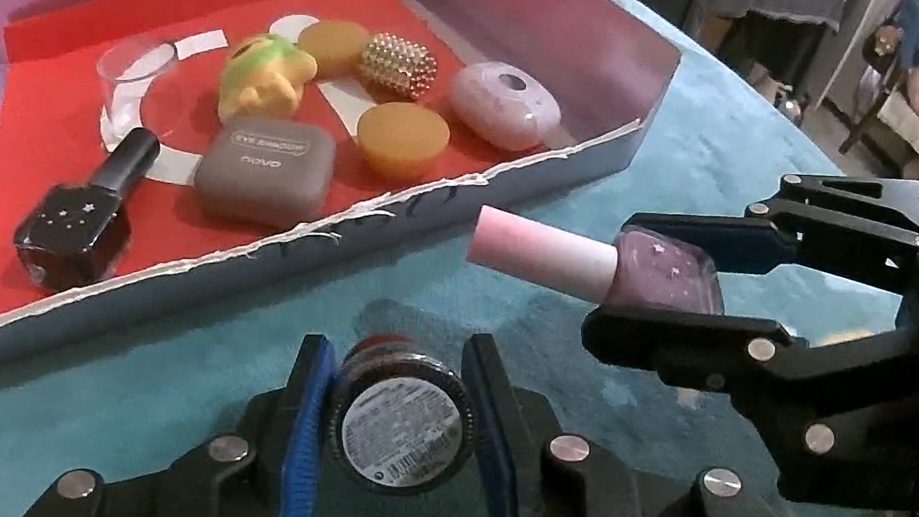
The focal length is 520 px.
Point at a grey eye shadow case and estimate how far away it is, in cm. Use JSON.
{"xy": [266, 175], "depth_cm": 17.6}
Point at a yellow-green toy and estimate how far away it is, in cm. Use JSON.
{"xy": [266, 75], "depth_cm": 20.3}
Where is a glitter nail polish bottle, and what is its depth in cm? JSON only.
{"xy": [404, 428], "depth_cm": 9.7}
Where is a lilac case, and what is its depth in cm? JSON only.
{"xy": [504, 93], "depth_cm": 22.1}
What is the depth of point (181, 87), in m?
0.240
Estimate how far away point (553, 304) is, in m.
0.179
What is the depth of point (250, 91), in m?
0.202
